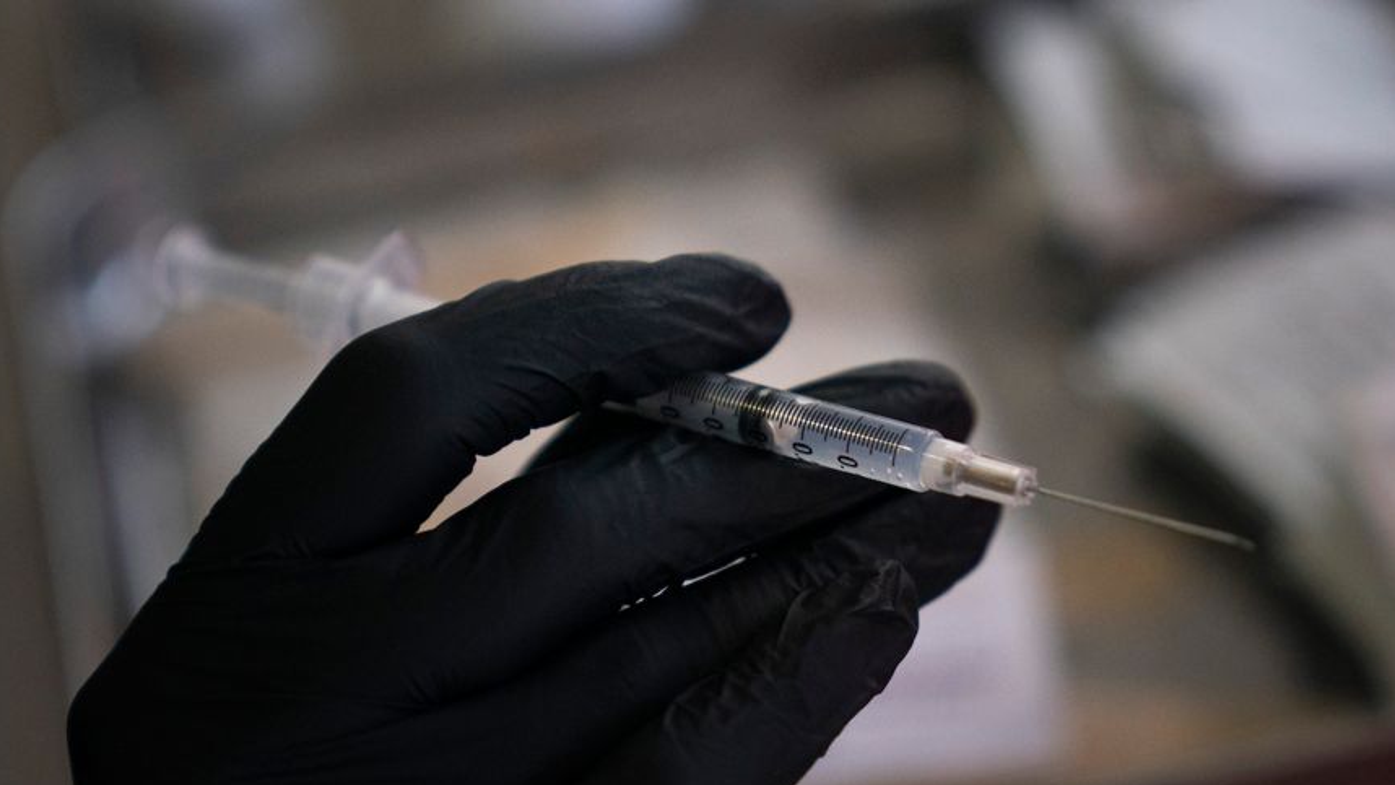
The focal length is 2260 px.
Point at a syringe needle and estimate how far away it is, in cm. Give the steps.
Position in the image: (1151, 519)
Endpoints: (1034, 490), (1257, 546)
Apparent size = sqrt((1257 - 1034)^2 + (546 - 490)^2) = 230 px
Actual size ≈ 2.7 cm
Distance from the camera = focal length * actual size / apparent size = 2260 * 2.7 / 230 = 26.5 cm
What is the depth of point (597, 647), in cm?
28.7
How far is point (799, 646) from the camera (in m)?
0.274
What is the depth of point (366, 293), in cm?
30.7
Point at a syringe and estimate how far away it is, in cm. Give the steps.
Position in the image: (685, 402)
Endpoints: (160, 252), (1251, 545)
Apparent size = sqrt((1251 - 160)^2 + (545 - 252)^2) = 1130 px
Actual size ≈ 14.5 cm
Distance from the camera = focal length * actual size / apparent size = 2260 * 14.5 / 1130 = 29.0 cm
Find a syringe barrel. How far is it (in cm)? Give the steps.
Position in the image: (834, 436)
Endpoints: (621, 402), (1029, 486)
Apparent size = sqrt((1029 - 621)^2 + (486 - 402)^2) = 417 px
Actual size ≈ 5.2 cm
Distance from the camera = focal length * actual size / apparent size = 2260 * 5.2 / 417 = 28.2 cm
